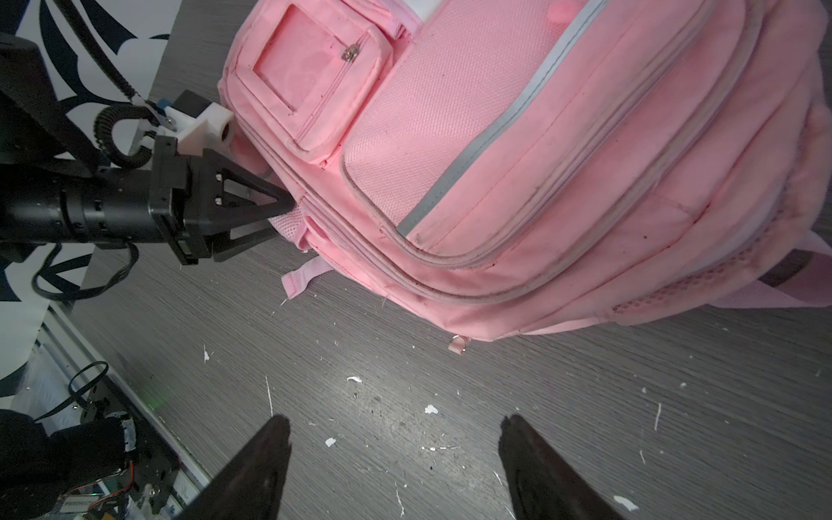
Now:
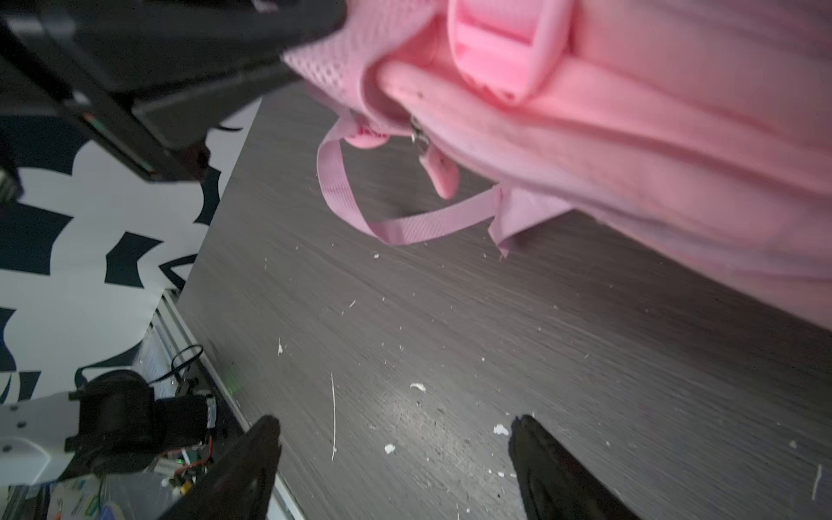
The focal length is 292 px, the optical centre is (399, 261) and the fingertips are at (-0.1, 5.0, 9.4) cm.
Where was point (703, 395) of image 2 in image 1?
[585, 359]
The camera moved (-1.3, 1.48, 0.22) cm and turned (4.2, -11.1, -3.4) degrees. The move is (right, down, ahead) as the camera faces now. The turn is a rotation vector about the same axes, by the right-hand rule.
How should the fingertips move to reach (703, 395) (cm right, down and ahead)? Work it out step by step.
Same point in image 1: (585, 359)
Lens distortion: small
With the camera's turn undone = (585, 359) rotated by (-4.2, 11.1, 3.4) degrees = (677, 417)
Shift in x = 677 − 703 = -26 px
Pixels from centre = 677 − 399 = 278 px
Depth = (focal length × move right − pixels from centre × move ahead) ÷ shift = (292 × (-1.3) − 278 × 0.22) ÷ (-26) = (-379.6 − 61.16) ÷ (-26) = -440.76 ÷ (-26) = 17.0 cm
Right of the camera ≈ 17.8 cm
Down from the camera ≈ 7.3 cm
From the fingertips = (right, down, depth) − fingertips = (17.8, 7.3, 17.0) − (-0.1, 5.0, 9.4) = (17.9, 2.3, 7.6) cm
Between the fingers? no
